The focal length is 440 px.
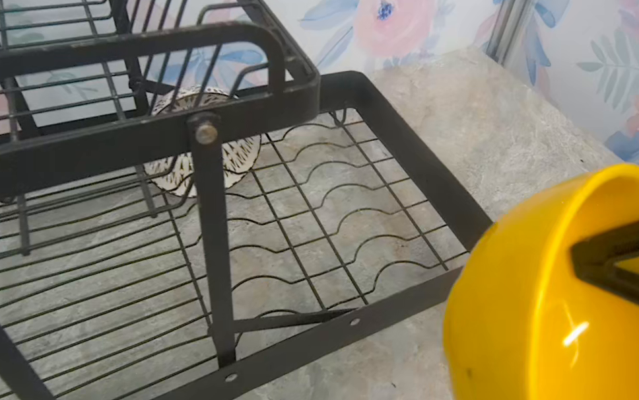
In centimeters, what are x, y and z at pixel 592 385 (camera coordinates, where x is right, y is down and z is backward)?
(10.8, 6.9, -16.4)

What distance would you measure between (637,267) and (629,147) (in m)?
0.584

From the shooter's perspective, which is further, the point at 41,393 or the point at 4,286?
the point at 4,286

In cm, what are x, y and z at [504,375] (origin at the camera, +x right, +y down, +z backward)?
(4.8, 4.2, -10.8)

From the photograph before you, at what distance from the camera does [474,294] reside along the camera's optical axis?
0.414 feet

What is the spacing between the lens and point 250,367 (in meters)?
0.310

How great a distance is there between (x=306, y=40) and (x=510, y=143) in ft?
0.999

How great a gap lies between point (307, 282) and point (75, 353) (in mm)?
193

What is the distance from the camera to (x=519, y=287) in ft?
0.363

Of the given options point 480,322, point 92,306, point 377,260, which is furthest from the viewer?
point 377,260

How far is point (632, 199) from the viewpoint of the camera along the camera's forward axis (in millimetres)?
146

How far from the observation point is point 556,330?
0.563ft

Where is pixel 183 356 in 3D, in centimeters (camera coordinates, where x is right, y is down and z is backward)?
(-10.8, 11.9, -36.9)

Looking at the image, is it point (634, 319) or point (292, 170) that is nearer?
point (634, 319)

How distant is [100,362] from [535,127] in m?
0.587

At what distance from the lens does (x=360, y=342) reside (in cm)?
38.6

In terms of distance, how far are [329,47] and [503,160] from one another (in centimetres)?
27.8

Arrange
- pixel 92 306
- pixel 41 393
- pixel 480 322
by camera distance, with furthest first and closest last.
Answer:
1. pixel 92 306
2. pixel 41 393
3. pixel 480 322

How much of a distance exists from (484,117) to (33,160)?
58.1cm

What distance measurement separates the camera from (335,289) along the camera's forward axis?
0.417 metres

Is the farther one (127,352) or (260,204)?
(260,204)

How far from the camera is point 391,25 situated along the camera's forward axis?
25.79 inches

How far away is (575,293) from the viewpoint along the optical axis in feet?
0.571
